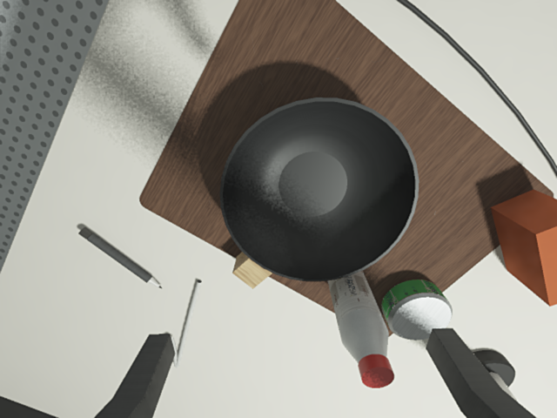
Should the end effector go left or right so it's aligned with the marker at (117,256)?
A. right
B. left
B
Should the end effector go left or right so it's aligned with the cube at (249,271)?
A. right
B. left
B
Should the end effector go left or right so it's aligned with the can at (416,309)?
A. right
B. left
A
